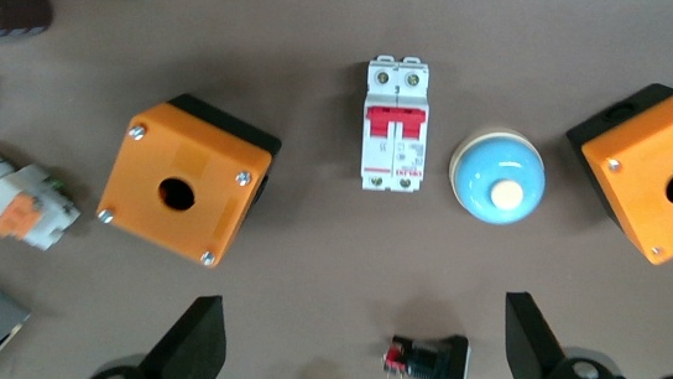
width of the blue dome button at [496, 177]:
6 centimeters.
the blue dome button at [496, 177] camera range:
30 centimeters.
